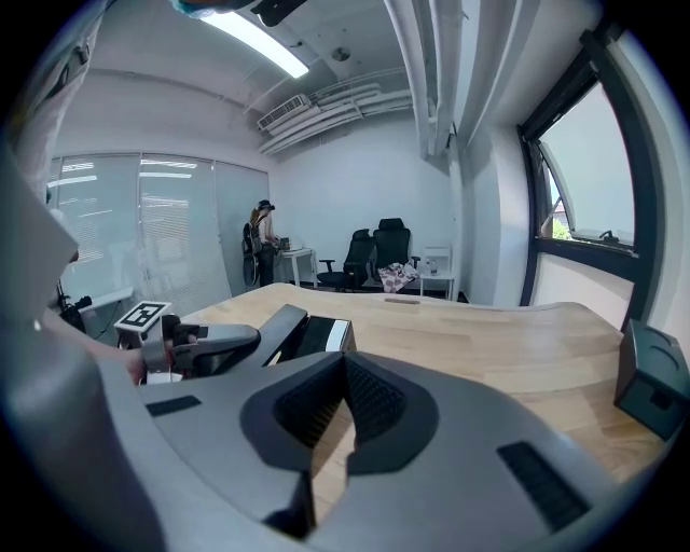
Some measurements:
The z-distance from the camera to the handset located at x=272, y=331 is 21.6 cm.
The image puts the point at x=472, y=150 at a depth of 120.7 cm.
Measured from the camera, the closer of the point at x=337, y=266 and the point at x=364, y=341 is the point at x=364, y=341.
Between the point at x=409, y=304 and the point at x=485, y=327, the lens is nearest to the point at x=485, y=327.
In camera coordinates, the point at x=205, y=234 has a depth of 200.6 cm.
